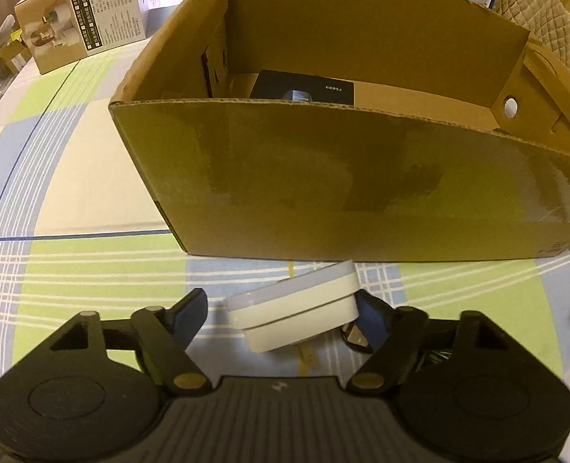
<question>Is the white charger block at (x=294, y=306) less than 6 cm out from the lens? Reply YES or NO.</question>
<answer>NO</answer>
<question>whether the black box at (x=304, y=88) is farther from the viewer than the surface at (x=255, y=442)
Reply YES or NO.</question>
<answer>YES</answer>
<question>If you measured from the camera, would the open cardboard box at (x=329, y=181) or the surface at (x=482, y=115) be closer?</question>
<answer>the open cardboard box at (x=329, y=181)</answer>
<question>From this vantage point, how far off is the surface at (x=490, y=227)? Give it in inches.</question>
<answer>approx. 5.9 in</answer>
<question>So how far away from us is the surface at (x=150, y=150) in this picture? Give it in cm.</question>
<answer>approx. 10.4 cm</answer>
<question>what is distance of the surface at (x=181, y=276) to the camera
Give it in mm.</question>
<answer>approx. 190 mm</answer>
